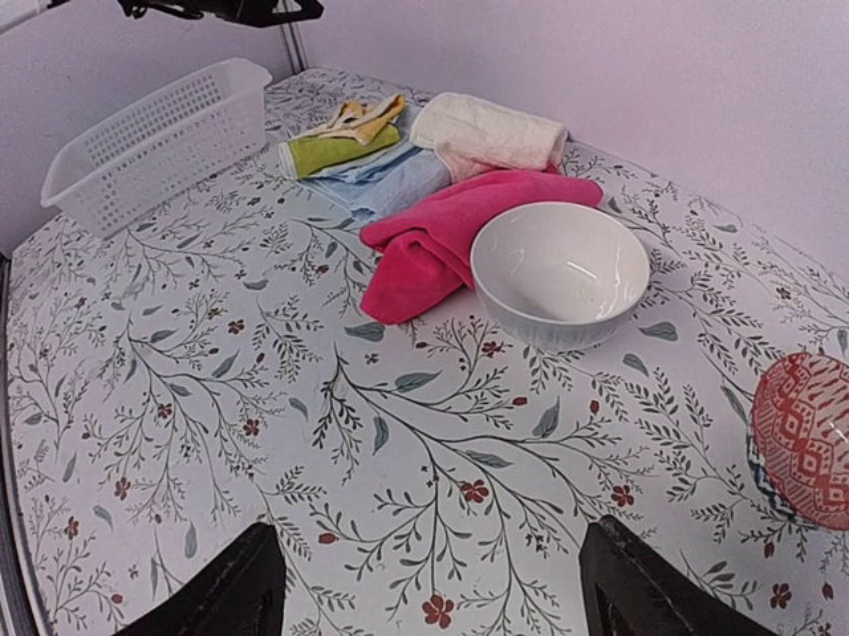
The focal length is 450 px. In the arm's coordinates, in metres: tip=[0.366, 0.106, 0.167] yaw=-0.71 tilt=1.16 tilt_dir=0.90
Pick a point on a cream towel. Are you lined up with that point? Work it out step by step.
Cream towel: at (479, 135)
Where the gripper would land if lowered vertically: (463, 601)
Offset right in the image ≈ 0.044 m
Offset up in the image ≈ 0.372 m
Image right, in the arm's axes = (cos(yaw), sin(yaw)) = (cos(-0.71), sin(-0.71)) = (0.758, -0.652)
Image up, in the arm's axes = (-sin(yaw), cos(yaw)) = (0.652, 0.758)
Move = offset right × image right + offset up × image up = 0.044 × (0.758, -0.652) + 0.372 × (0.652, 0.758) = (0.276, 0.253) m
Goal = tip + move = (0.366, 0.106) + (0.276, 0.253) = (0.642, 0.359) m
Length of the move = √(0.276² + 0.253²) = 0.374 m
Lined up (within 0.02 m)? 0.374 ≥ 0.02, so no
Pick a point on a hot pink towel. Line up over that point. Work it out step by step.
Hot pink towel: at (422, 241)
Where the gripper would land if lowered vertically: (463, 601)
Offset right in the image ≈ -0.012 m
Offset up in the image ≈ 0.219 m
Image right, in the arm's axes = (cos(yaw), sin(yaw)) = (cos(-0.71), sin(-0.71)) = (0.758, -0.652)
Image up, in the arm's axes = (-sin(yaw), cos(yaw)) = (0.652, 0.758)
Move = offset right × image right + offset up × image up = -0.012 × (0.758, -0.652) + 0.219 × (0.652, 0.758) = (0.134, 0.174) m
Goal = tip + move = (0.366, 0.106) + (0.134, 0.174) = (0.500, 0.280) m
Length of the move = √(0.134² + 0.174²) = 0.220 m
Lined up before moving (within 0.02 m)? 0.220 ≥ 0.02, so no
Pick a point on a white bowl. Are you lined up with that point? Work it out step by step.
White bowl: at (561, 272)
Where the gripper would land if lowered vertically: (463, 601)
Offset right in the image ≈ 0.087 m
Offset up in the image ≈ 0.212 m
Image right, in the arm's axes = (cos(yaw), sin(yaw)) = (cos(-0.71), sin(-0.71)) = (0.758, -0.652)
Image up, in the arm's axes = (-sin(yaw), cos(yaw)) = (0.652, 0.758)
Move = offset right × image right + offset up × image up = 0.087 × (0.758, -0.652) + 0.212 × (0.652, 0.758) = (0.204, 0.104) m
Goal = tip + move = (0.366, 0.106) + (0.204, 0.104) = (0.570, 0.210) m
Length of the move = √(0.204² + 0.104²) = 0.229 m
Lined up (within 0.02 m)? 0.229 ≥ 0.02, so no
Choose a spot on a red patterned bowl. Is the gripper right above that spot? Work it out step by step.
Red patterned bowl: at (800, 414)
Where the gripper would land if lowered vertically: (463, 601)
Offset right in the image ≈ 0.238 m
Offset up in the image ≈ 0.073 m
Image right, in the arm's axes = (cos(yaw), sin(yaw)) = (cos(-0.71), sin(-0.71)) = (0.758, -0.652)
Image up, in the arm's axes = (-sin(yaw), cos(yaw)) = (0.652, 0.758)
Move = offset right × image right + offset up × image up = 0.238 × (0.758, -0.652) + 0.073 × (0.652, 0.758) = (0.228, -0.100) m
Goal = tip + move = (0.366, 0.106) + (0.228, -0.100) = (0.594, 0.006) m
Length of the move = √(0.228² + (-0.100)²) = 0.249 m
Lined up (within 0.02 m)? 0.249 ≥ 0.02, so no
